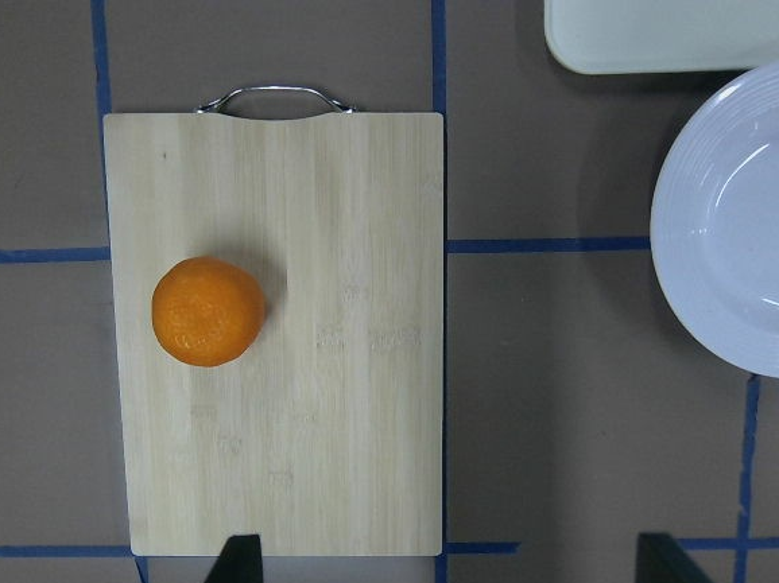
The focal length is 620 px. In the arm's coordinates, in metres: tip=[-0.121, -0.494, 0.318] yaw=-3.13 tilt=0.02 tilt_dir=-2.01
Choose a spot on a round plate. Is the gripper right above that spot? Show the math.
Round plate: at (737, 201)
Spot straight below the gripper: (413, 362)
Gap right in the picture ≈ 0.238 m
Gap up in the picture ≈ 0.113 m
Picture right, in the arm's axes = (cos(yaw), sin(yaw)) = (cos(-3.13), sin(-3.13)) = (-1.000, -0.012)
Picture up, in the arm's axes = (-sin(yaw), cos(yaw)) = (0.012, -1.000)
Move = gap right × picture right + gap up × picture up = 0.238 × (-1.000, -0.012) + 0.113 × (0.012, -1.000) = (-0.237, -0.116) m
Target = tip + move = (-0.121, -0.494) + (-0.237, -0.116) = (-0.358, -0.610) m
Distance to move = √((-0.237)² + (-0.116)²) = 0.264 m
Lined up (within 0.02 m)? 0.264 ≥ 0.02, so no
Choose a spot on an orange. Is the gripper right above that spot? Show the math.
Orange: at (208, 302)
Spot straight below the gripper: (413, 362)
Gap right in the picture ≈ -0.130 m
Gap up in the picture ≈ 0.052 m
Picture right, in the arm's axes = (cos(yaw), sin(yaw)) = (cos(-3.13), sin(-3.13)) = (-1.000, -0.012)
Picture up, in the arm's axes = (-sin(yaw), cos(yaw)) = (0.012, -1.000)
Move = gap right × picture right + gap up × picture up = -0.130 × (-1.000, -0.012) + 0.052 × (0.012, -1.000) = (0.131, -0.050) m
Target = tip + move = (-0.121, -0.494) + (0.131, -0.050) = (0.010, -0.544) m
Distance to move = √(0.131² + (-0.050)²) = 0.140 m
Lined up (within 0.02 m)? 0.140 ≥ 0.02, so no
